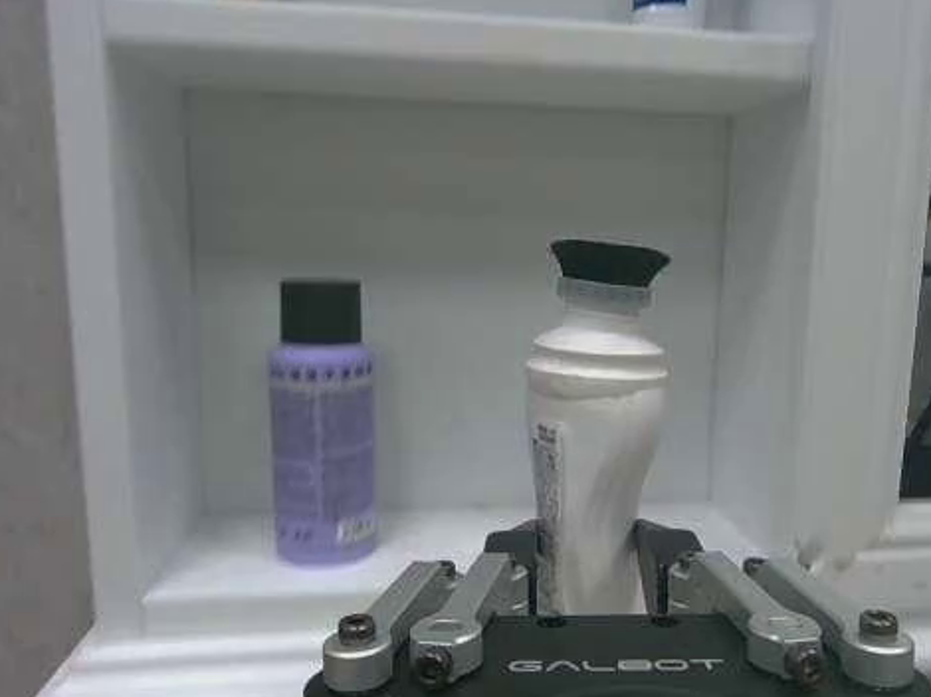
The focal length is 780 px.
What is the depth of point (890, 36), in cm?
29.0
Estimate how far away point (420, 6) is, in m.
0.367
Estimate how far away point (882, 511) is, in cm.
31.3
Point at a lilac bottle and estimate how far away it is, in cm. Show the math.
Position in the image: (323, 424)
Edge pixels: (320, 281), (324, 562)
Apparent size = sqrt((324 - 320)^2 + (562 - 281)^2) = 281 px
Actual size: about 11.9 cm
Depth = focal length * actual size / apparent size = 780 * 11.9 / 281 = 33.0 cm
